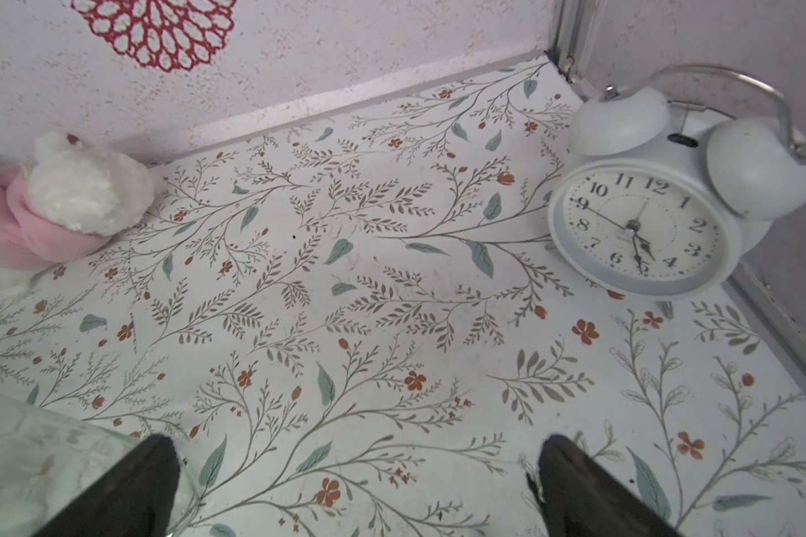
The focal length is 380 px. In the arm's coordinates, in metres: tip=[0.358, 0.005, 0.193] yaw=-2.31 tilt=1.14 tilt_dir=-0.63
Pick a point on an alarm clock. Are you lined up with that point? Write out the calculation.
Alarm clock: at (679, 184)
Going straight down, the gripper lands at: (424, 520)
Gap right in the picture: about 0.161 m
Gap up in the picture: about 0.135 m
Picture right, in the arm's axes = (cos(yaw), sin(yaw)) = (cos(-2.31), sin(-2.31)) = (-0.674, -0.739)
Picture up, in the arm's axes = (-sin(yaw), cos(yaw)) = (0.739, -0.674)
Move = gap right * picture right + gap up * picture up = 0.161 * (-0.674, -0.739) + 0.135 * (0.739, -0.674) = (-0.009, -0.210) m
Goal = tip + move = (0.358, 0.005) + (-0.009, -0.210) = (0.349, -0.205) m
Length of the move = sqrt((-0.009)^2 + (-0.210)^2) = 0.210 m
Lined up (within 0.02 m)? 0.210 >= 0.02, so no
